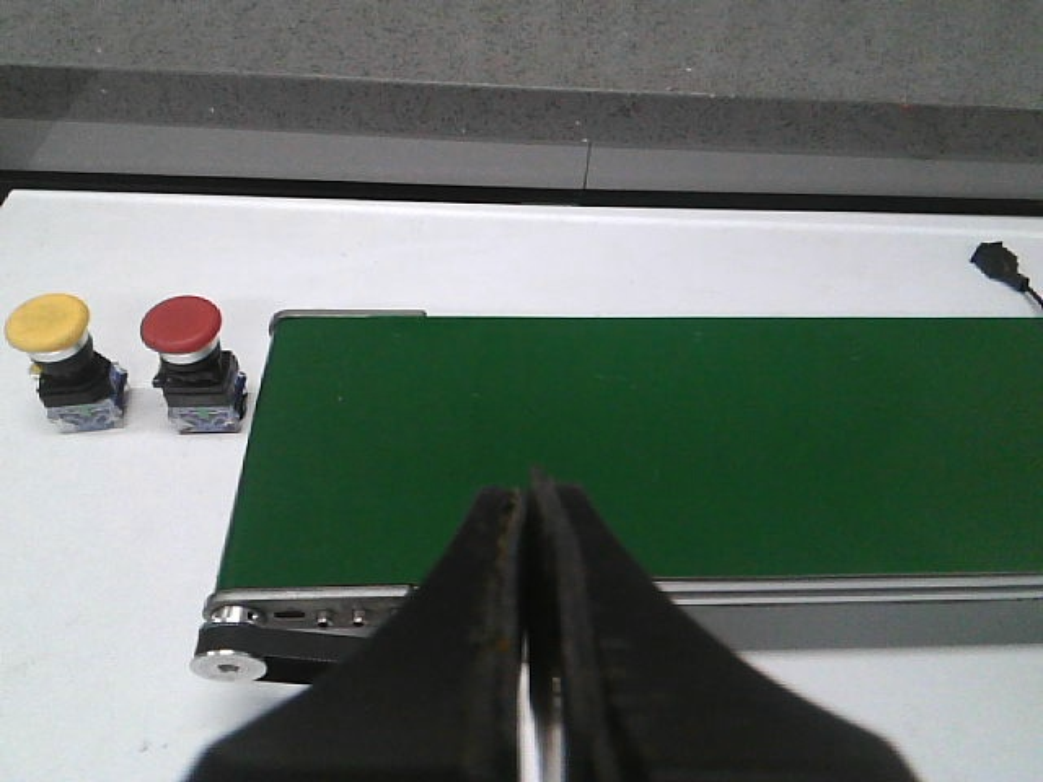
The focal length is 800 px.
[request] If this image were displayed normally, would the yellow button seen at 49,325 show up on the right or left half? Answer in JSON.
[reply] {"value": "left"}
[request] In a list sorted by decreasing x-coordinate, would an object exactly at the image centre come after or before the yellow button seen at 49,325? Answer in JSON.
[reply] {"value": "before"}
